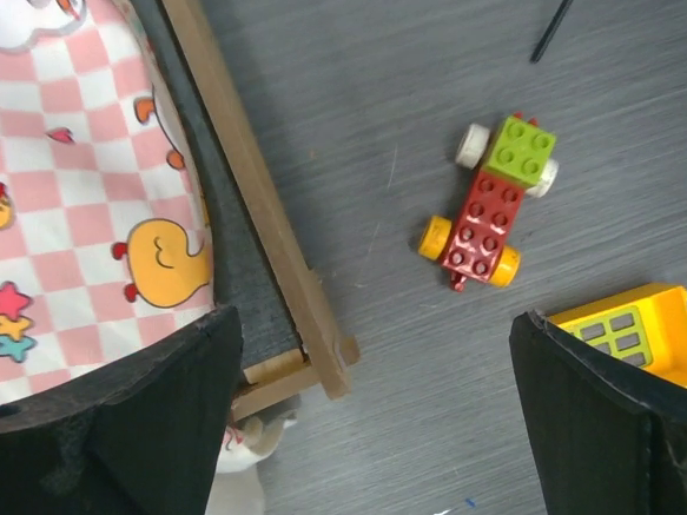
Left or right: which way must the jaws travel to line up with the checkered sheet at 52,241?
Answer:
left
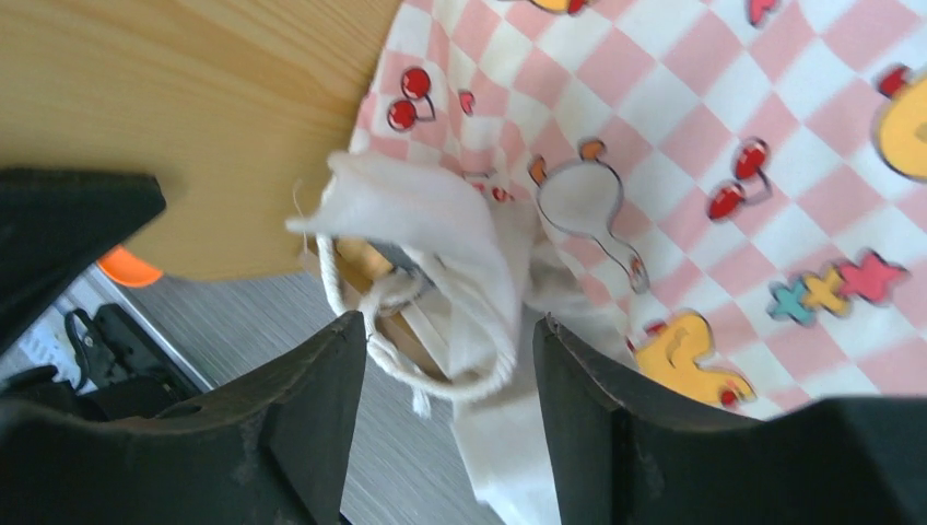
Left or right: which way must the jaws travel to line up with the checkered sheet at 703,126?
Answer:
right
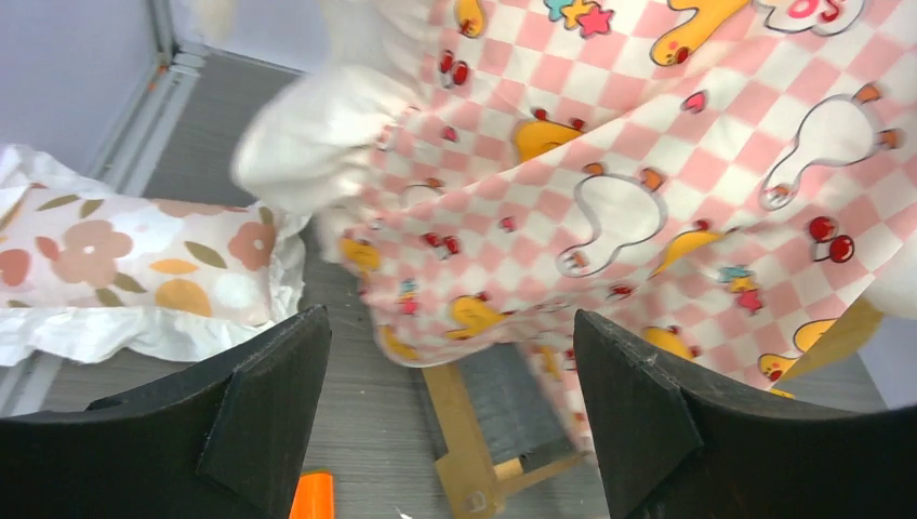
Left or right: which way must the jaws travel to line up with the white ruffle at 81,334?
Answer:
left
